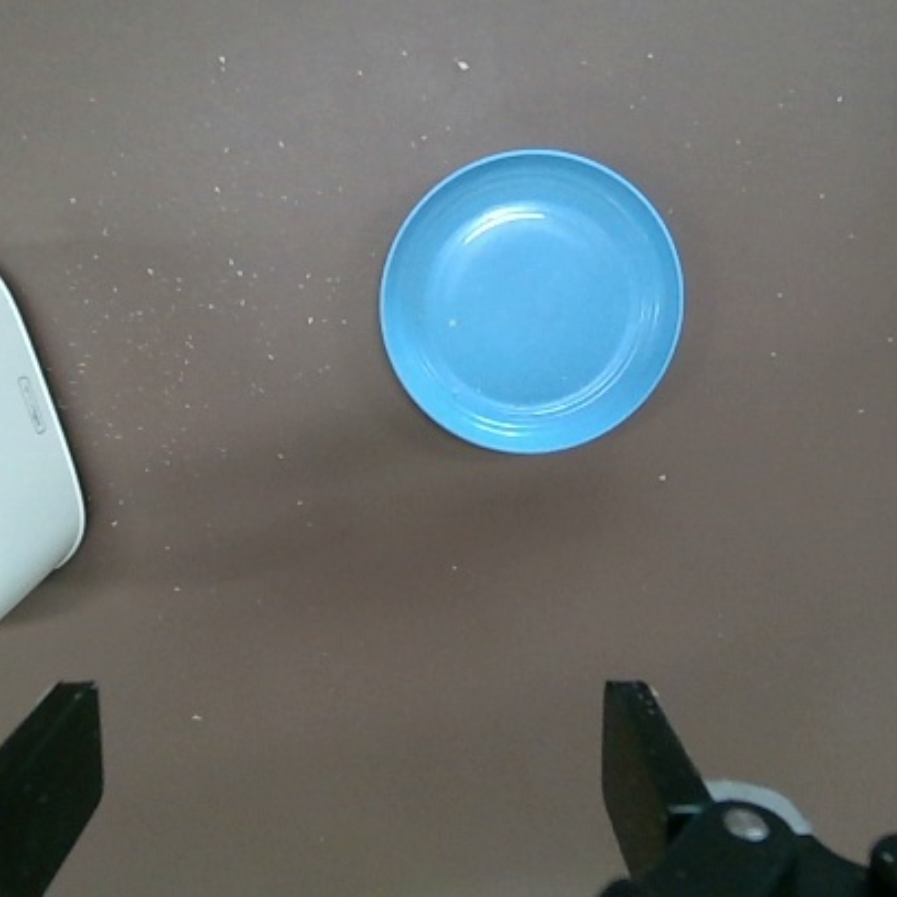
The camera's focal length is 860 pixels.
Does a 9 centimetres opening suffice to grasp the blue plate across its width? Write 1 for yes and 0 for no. 0
